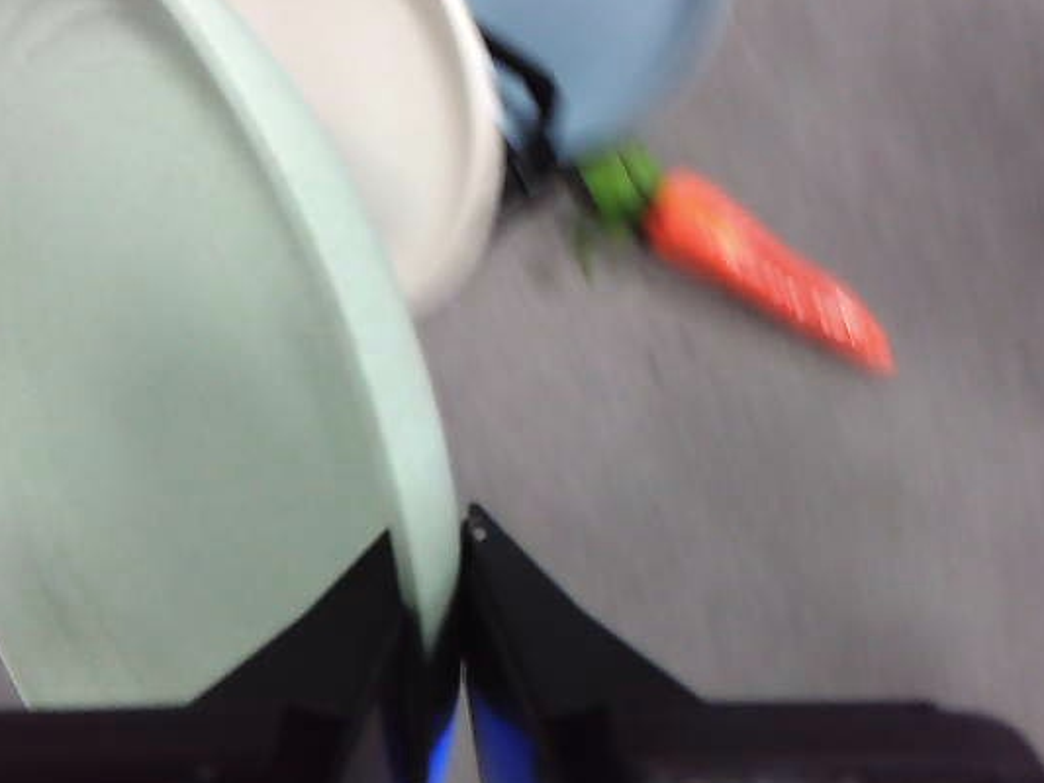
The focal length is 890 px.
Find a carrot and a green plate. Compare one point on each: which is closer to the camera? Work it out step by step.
Carrot: pixel (688, 218), depth ≈ 45.4 cm
Green plate: pixel (157, 355), depth ≈ 16.6 cm
Comparison: 16.6 < 45.4
Answer: green plate
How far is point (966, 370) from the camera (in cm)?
44.4
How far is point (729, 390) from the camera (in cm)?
44.5
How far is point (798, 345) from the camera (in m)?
0.45
